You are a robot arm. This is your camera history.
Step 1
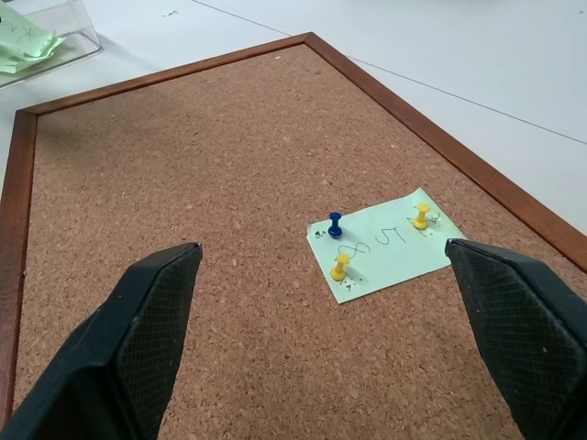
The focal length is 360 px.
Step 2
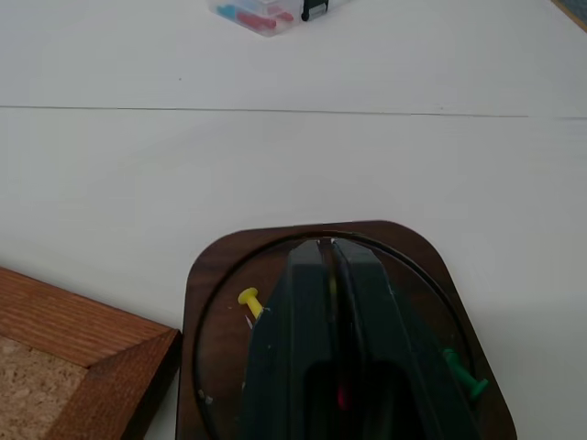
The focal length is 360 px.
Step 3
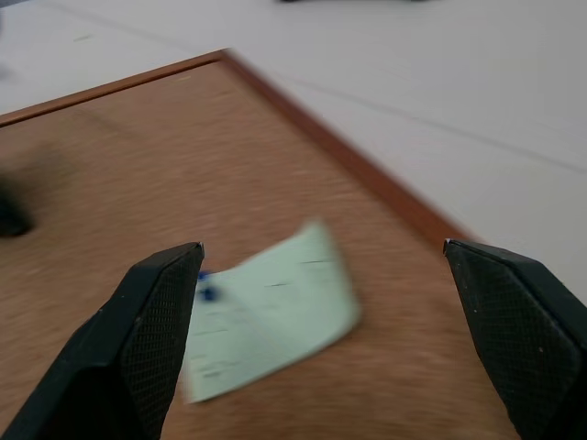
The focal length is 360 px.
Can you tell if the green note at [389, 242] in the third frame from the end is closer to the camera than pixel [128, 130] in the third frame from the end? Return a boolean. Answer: True
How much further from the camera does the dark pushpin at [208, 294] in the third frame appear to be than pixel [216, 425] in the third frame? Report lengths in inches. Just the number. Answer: 1.4
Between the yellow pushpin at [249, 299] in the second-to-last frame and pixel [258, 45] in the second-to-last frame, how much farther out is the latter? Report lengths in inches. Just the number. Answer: 5.3
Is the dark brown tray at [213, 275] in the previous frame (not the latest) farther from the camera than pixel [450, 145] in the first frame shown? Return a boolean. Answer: False
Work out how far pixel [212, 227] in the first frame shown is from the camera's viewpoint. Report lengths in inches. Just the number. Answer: 8.2
